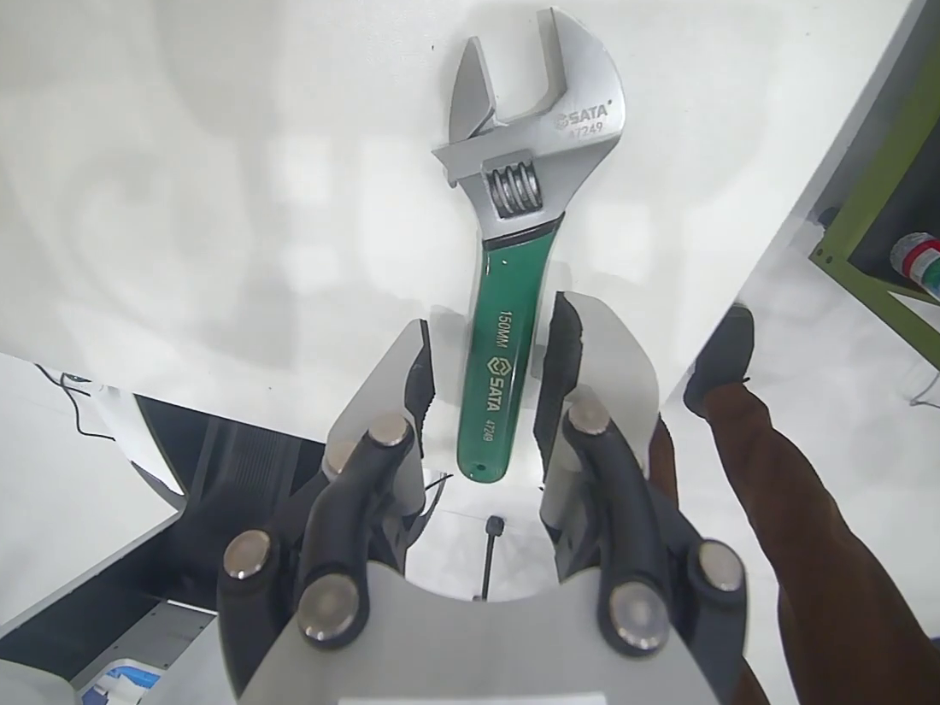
width of the green handle? Answer in cm. Roughly is fine.
About 2cm across.
Need depth of the wrench from the camera. Answer in cm. Roughly is fine.
Depth: 10cm.
What distance is the green handle from the camera at? Answer in cm. Roughly is fine.
That's 11cm.
Estimate how far the wrench at pixel column 521, row 167 lies from the green handle at pixel column 514, row 271 in the physical scene. Answer in cm. Roughly is fine.
roughly 3cm
